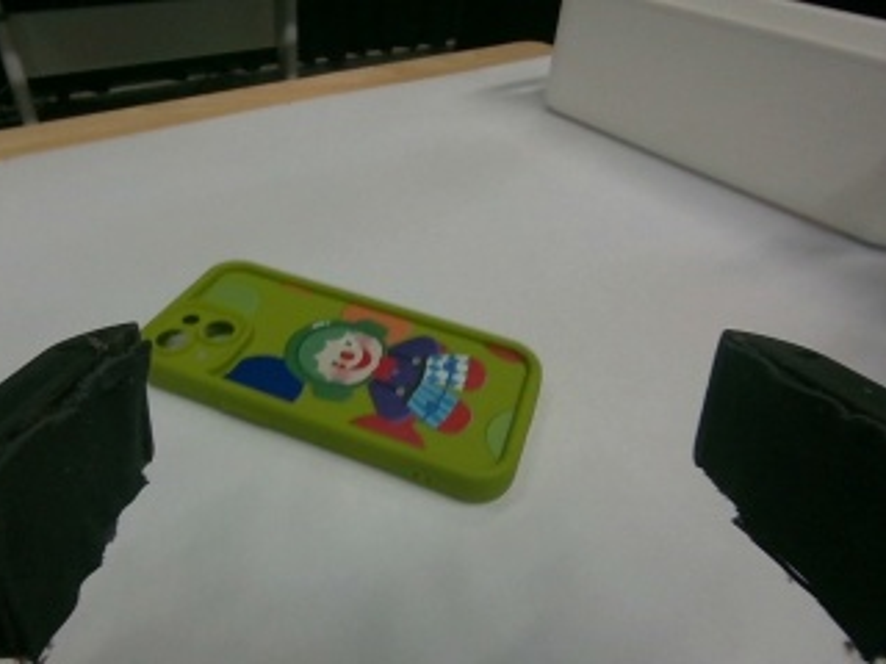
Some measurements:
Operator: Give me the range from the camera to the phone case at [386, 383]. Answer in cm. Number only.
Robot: 22.5
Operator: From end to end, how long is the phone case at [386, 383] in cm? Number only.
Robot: 14.9
